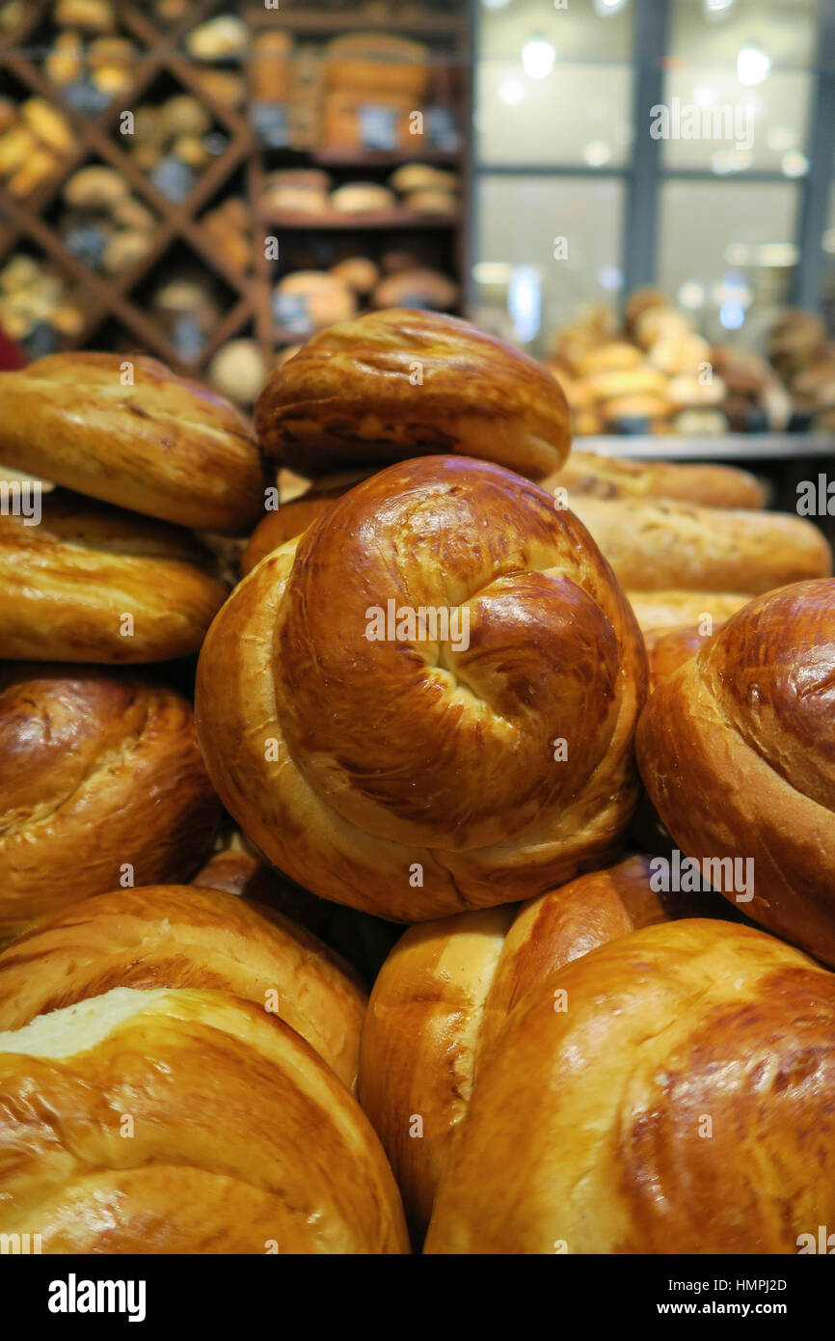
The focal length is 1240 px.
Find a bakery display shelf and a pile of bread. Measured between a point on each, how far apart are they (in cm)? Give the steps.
Bakery display shelf: pixel (363, 220), depth ≈ 378.6 cm
Pile of bread: pixel (660, 375), depth ≈ 399.8 cm
Offset across the image ≈ 104.3 cm
Depth offset = 399.8 − 378.6 = 21.2 cm
Total distance = √(offset across the image² + depth offset²) = √(104.3² + 21.2²) = 106.4 cm
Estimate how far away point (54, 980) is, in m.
1.466
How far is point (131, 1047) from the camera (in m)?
1.364
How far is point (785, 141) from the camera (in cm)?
462.0
